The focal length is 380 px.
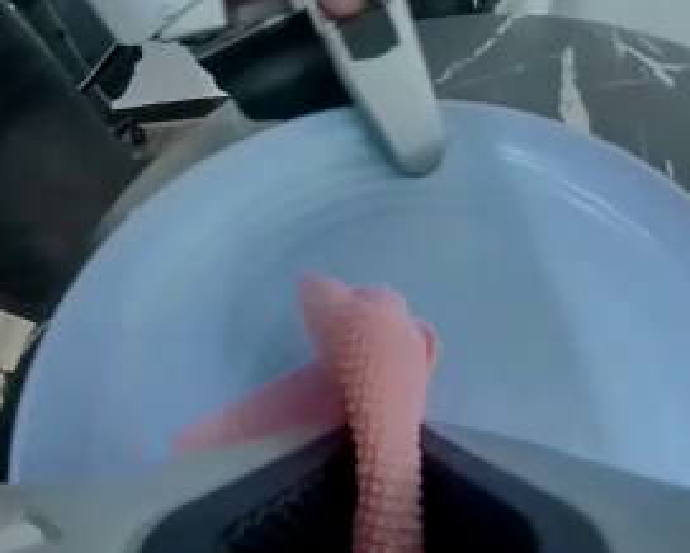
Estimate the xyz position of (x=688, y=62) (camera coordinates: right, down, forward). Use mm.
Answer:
(364, -219, 270)

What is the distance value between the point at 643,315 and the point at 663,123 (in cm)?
19.1

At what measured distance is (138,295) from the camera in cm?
12.5

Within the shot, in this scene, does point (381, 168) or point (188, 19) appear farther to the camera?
point (381, 168)

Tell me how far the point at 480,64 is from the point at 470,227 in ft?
0.57

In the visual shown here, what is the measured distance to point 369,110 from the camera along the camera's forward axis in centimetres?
13.9

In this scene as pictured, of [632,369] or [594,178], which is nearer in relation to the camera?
[632,369]

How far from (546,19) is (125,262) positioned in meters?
0.43

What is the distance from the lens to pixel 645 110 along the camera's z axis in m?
0.22

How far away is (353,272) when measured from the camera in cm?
15.2

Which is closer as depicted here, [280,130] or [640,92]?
[280,130]

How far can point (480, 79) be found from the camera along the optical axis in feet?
0.77

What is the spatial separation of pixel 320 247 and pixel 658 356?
140 mm

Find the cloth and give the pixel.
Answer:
(366,424)

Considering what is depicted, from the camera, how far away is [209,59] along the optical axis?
0.16m

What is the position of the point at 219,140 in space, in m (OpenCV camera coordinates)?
(-0.071, -0.074, 0.201)

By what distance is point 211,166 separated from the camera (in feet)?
0.46

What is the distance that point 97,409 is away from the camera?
0.368 feet
